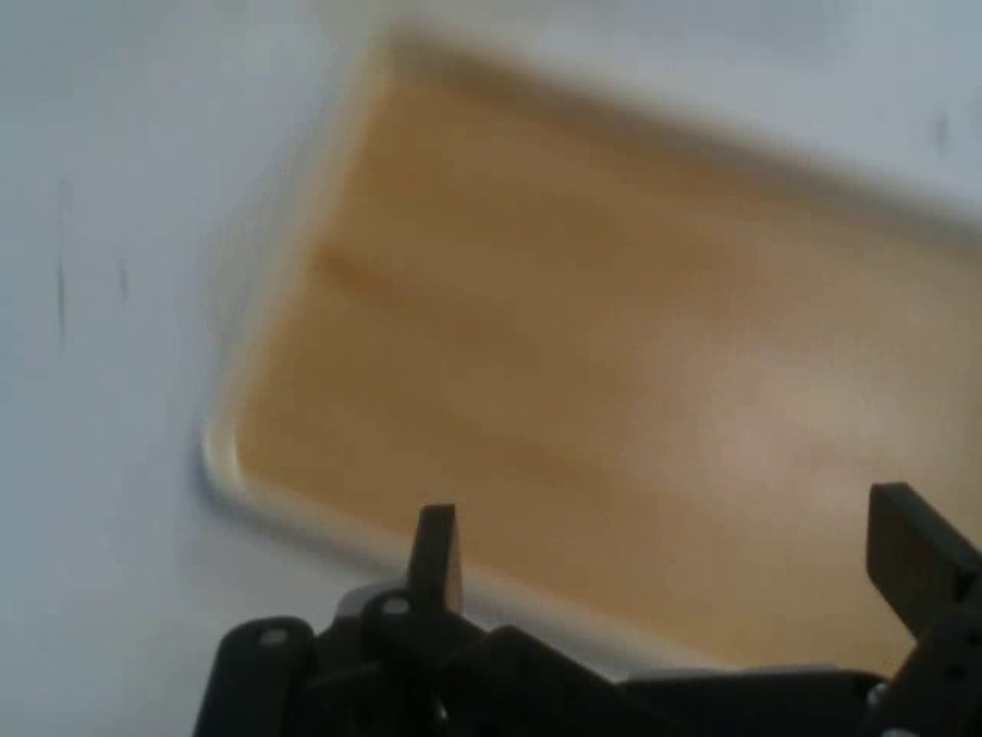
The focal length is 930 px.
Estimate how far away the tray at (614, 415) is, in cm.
36.8
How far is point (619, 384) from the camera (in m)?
0.354
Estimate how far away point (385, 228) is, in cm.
37.0
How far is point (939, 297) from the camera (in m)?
0.364
